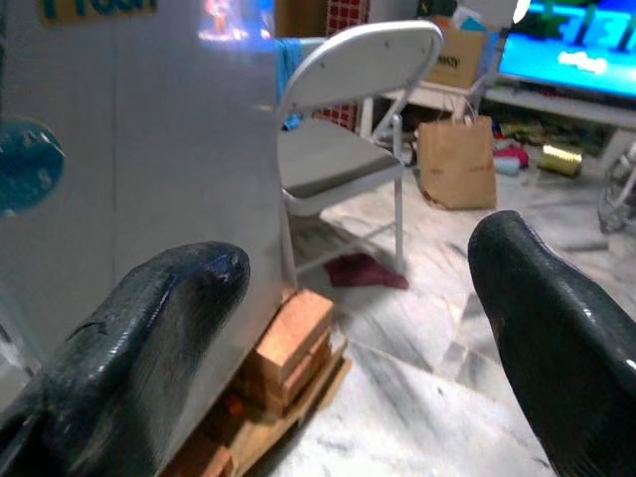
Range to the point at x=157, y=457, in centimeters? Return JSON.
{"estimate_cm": 7}
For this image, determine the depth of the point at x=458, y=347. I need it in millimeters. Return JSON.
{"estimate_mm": 1018}
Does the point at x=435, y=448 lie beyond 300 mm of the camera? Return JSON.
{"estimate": true}
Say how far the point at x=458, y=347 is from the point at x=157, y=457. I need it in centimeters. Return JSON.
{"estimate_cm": 105}
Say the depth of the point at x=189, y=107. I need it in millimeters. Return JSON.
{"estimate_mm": 431}
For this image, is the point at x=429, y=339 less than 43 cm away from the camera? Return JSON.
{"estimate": false}
